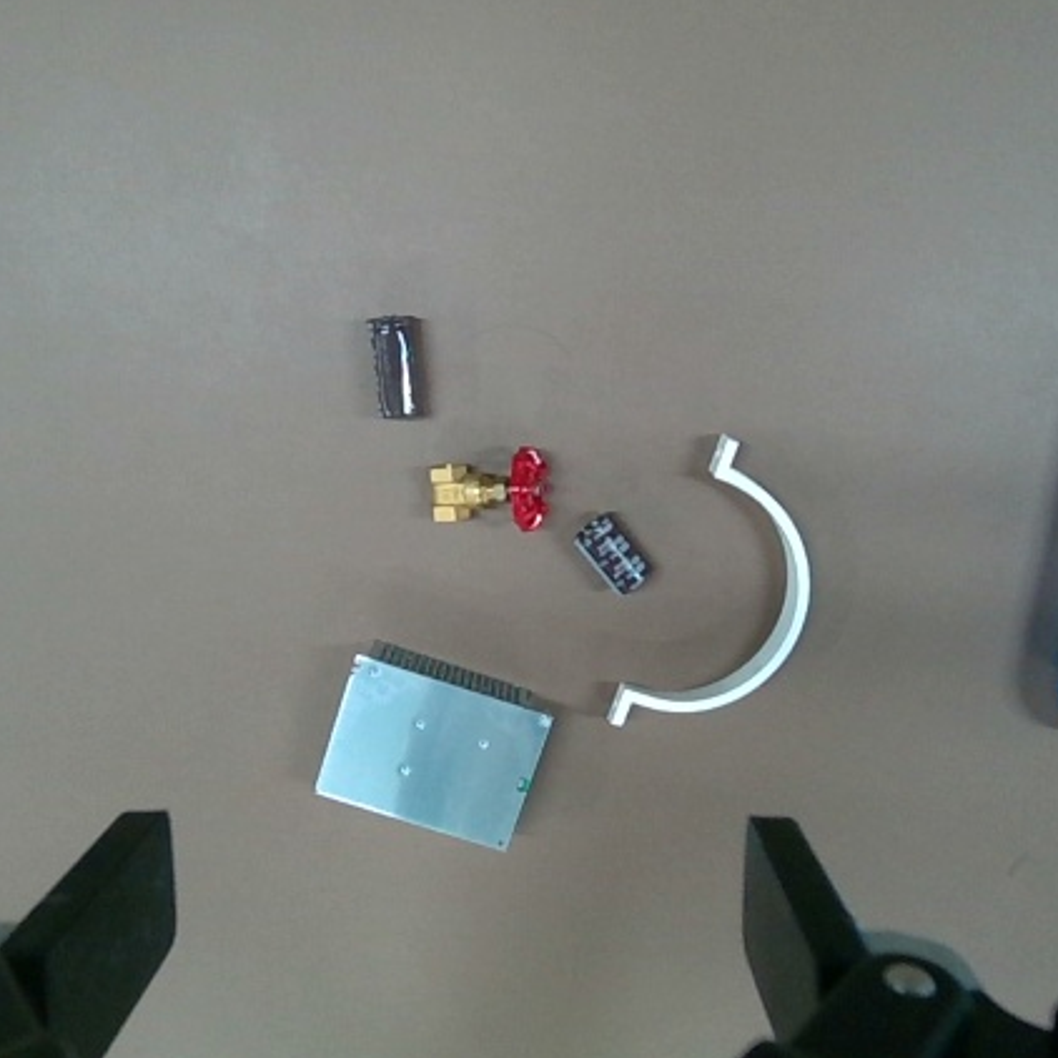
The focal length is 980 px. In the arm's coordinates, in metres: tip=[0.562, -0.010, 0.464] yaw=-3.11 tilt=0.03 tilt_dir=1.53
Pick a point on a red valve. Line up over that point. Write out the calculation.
Red valve: pixel (525, 490)
Spot straight below the gripper: (506, 511)
Gap right in the picture ≈ 0.013 m
Gap up in the picture ≈ 0.019 m
Picture right, in the arm's axes = (cos(yaw), sin(yaw)) = (cos(-3.11), sin(-3.11)) = (-1.000, -0.032)
Picture up, in the arm's axes = (-sin(yaw), cos(yaw)) = (0.032, -1.000)
Move = gap right · picture right + gap up · picture up = 0.013 · (-1.000, -0.032) + 0.019 · (0.032, -1.000) = (-0.012, -0.019) m
Target = tip + move = (0.562, -0.010) + (-0.012, -0.019) = (0.550, -0.029) m
Distance to move = √((-0.012)² + (-0.019)²) = 0.022 m
Lined up before moving (within 0.02 m)? 0.022 ≥ 0.02, so no
